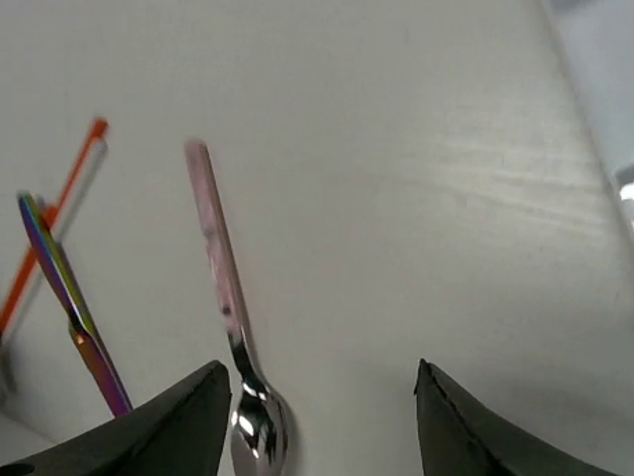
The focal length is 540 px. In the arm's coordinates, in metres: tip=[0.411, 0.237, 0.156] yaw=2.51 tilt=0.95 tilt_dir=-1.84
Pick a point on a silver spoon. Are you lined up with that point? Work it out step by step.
Silver spoon: pixel (259, 442)
Going straight down, the gripper lands at: (450, 340)
Offset right in the picture ≈ -0.103 m
Offset up in the picture ≈ -0.059 m
Picture right, in the arm's axes = (cos(yaw), sin(yaw)) = (cos(2.51), sin(2.51)) = (-0.807, 0.590)
Picture up, in the arm's axes = (-sin(yaw), cos(yaw)) = (-0.590, -0.807)
Move = offset right * picture right + offset up * picture up = -0.103 * (-0.807, 0.590) + (-0.059) * (-0.590, -0.807) = (0.118, -0.013) m
Goal = tip + move = (0.411, 0.237) + (0.118, -0.013) = (0.529, 0.224) m
Distance to move = sqrt(0.118^2 + (-0.013)^2) = 0.119 m
Lined up (within 0.02 m)? 0.119 >= 0.02, so no
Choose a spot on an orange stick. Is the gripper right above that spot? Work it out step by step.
Orange stick: pixel (100, 125)
Going straight down, the gripper lands at: (450, 340)
Offset right in the picture ≈ -0.232 m
Offset up in the picture ≈ 0.134 m
Picture right, in the arm's axes = (cos(yaw), sin(yaw)) = (cos(2.51), sin(2.51)) = (-0.807, 0.590)
Picture up, in the arm's axes = (-sin(yaw), cos(yaw)) = (-0.590, -0.807)
Move = offset right * picture right + offset up * picture up = -0.232 * (-0.807, 0.590) + 0.134 * (-0.590, -0.807) = (0.108, -0.245) m
Goal = tip + move = (0.411, 0.237) + (0.108, -0.245) = (0.519, -0.008) m
Distance to move = sqrt(0.108^2 + (-0.245)^2) = 0.268 m
Lined up (within 0.02 m)? 0.268 >= 0.02, so no
